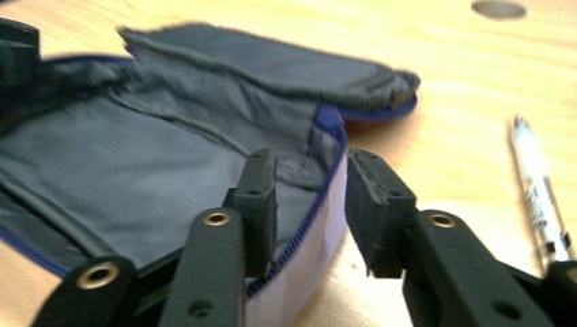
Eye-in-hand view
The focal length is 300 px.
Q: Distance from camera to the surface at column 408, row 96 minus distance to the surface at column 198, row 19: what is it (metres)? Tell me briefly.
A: Around -0.151m, I think.
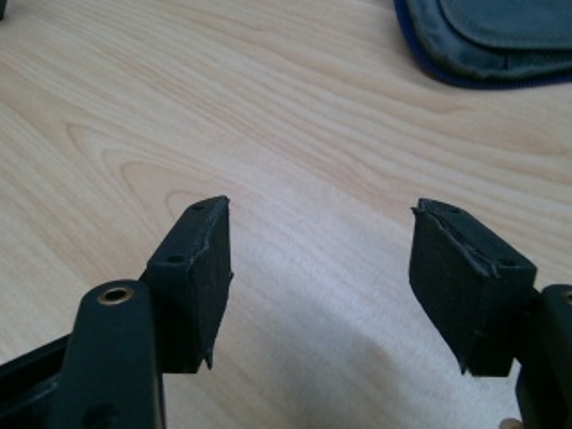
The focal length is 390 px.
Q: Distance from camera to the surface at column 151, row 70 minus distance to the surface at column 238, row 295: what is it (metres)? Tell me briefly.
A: Around 0.086m, I think.
